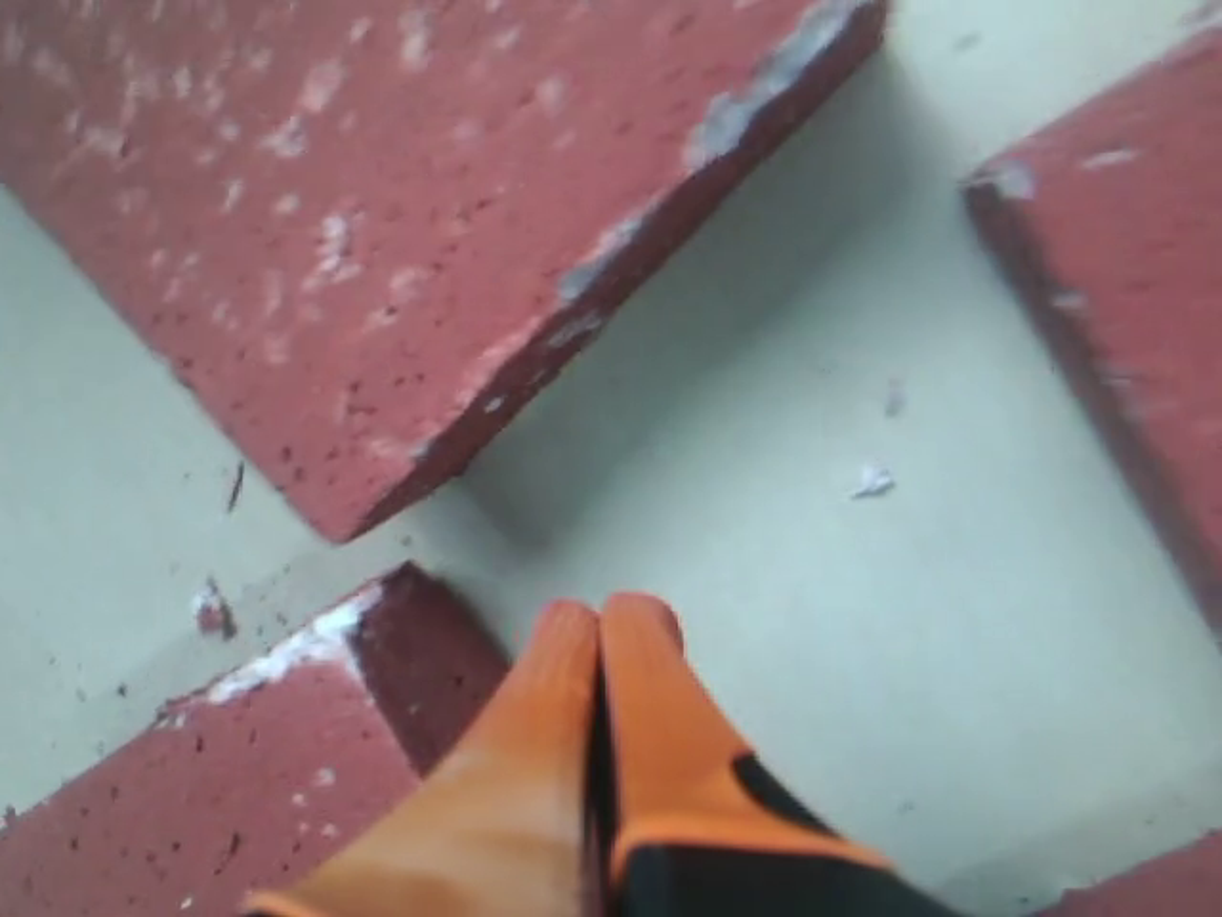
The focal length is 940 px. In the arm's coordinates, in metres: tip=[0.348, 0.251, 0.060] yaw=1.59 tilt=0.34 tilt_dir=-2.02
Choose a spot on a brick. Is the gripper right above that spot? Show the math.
Brick: at (367, 214)
Going straight down, the gripper lands at: (711, 509)
Gap right in the picture: about -0.049 m
Gap up in the picture: about 0.056 m
Picture right, in the arm's axes = (cos(yaw), sin(yaw)) = (cos(1.59), sin(1.59)) = (-0.019, 1.000)
Picture up, in the arm's axes = (-sin(yaw), cos(yaw)) = (-1.000, -0.019)
Move = gap right * picture right + gap up * picture up = -0.049 * (-0.019, 1.000) + 0.056 * (-1.000, -0.019) = (-0.055, -0.050) m
New position = tip + move = (0.348, 0.251) + (-0.055, -0.050) = (0.293, 0.201) m
Length of the move = sqrt((-0.055)^2 + (-0.050)^2) = 0.074 m
Lined up (within 0.02 m)? 0.074 >= 0.02, so no
